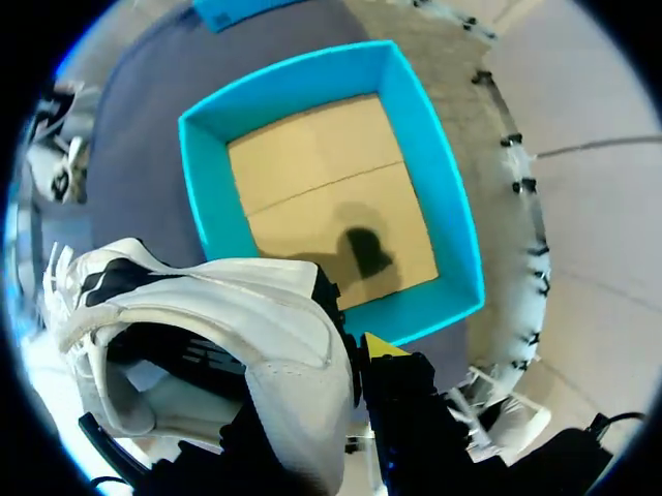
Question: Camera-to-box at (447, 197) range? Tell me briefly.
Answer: About 0.246 meters from the camera.

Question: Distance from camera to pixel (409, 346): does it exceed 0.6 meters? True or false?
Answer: false

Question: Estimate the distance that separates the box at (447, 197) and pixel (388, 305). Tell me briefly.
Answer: Somewhere around 0.188 meters.

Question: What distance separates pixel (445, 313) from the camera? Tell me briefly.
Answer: That's 0.250 meters.

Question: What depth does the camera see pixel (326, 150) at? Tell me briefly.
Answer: Maybe 0.330 meters.

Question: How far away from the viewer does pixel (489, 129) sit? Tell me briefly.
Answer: Close to 1.048 meters.

